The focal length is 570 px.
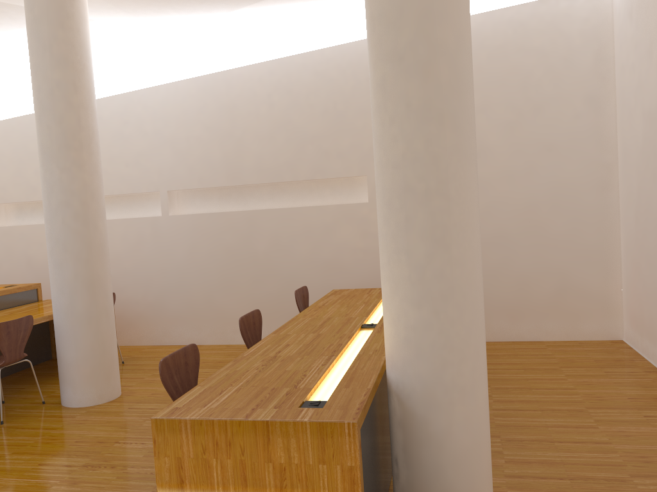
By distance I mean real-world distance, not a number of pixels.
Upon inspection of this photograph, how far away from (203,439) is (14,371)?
13.6 ft

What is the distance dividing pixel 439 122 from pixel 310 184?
3.71 metres

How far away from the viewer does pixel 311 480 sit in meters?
1.94

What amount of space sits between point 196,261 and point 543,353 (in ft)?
11.4

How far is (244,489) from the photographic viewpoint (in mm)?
1999

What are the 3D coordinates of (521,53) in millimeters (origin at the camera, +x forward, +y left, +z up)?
(5110, -1737, 1731)

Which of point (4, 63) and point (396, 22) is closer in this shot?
point (396, 22)

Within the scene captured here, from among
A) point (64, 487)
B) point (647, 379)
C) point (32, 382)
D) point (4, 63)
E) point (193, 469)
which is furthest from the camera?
point (4, 63)

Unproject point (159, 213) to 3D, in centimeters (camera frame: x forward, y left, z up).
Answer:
(623, 185, 35)

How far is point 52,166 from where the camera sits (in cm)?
406

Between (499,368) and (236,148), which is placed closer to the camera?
(499,368)

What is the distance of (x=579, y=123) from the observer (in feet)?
16.6

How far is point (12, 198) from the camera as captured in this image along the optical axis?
6.37 m

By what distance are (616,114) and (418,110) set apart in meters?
3.59

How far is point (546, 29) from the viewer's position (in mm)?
5051

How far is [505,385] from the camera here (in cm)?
404

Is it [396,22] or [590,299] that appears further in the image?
[590,299]

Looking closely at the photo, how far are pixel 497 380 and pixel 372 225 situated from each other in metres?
1.97

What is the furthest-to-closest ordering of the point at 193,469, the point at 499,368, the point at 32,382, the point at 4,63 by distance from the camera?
the point at 4,63 → the point at 32,382 → the point at 499,368 → the point at 193,469

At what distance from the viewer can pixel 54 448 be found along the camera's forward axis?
342cm

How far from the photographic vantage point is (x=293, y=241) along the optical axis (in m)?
5.70

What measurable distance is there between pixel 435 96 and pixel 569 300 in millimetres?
3642

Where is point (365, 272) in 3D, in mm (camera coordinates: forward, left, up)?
(5560, -361, -260)
